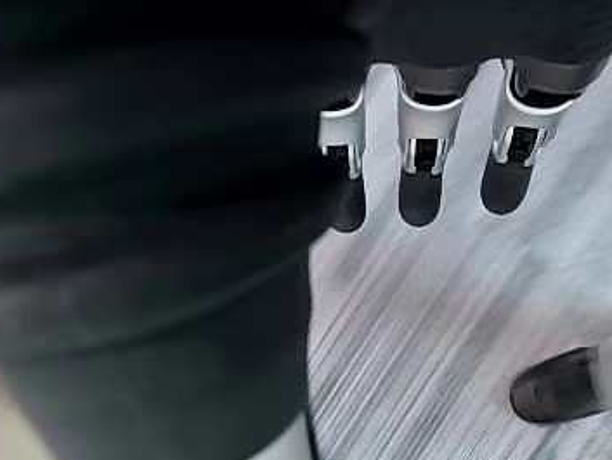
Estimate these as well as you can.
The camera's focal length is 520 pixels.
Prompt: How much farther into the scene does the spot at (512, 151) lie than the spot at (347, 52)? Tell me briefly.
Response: About 3.6 in further away.

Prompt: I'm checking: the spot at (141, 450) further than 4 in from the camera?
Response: no

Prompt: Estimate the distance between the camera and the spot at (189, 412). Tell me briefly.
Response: Roughly 2.4 in.

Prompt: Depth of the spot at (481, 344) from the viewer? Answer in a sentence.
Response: I'd say 21.7 in.

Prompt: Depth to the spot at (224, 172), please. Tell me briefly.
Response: Roughly 2.4 in.

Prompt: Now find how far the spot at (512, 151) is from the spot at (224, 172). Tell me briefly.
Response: ~4.9 in

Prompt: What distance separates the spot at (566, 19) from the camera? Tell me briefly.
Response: 3.3 in, roughly.

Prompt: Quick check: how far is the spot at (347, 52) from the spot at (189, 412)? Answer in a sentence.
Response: My estimate is 1.9 in.

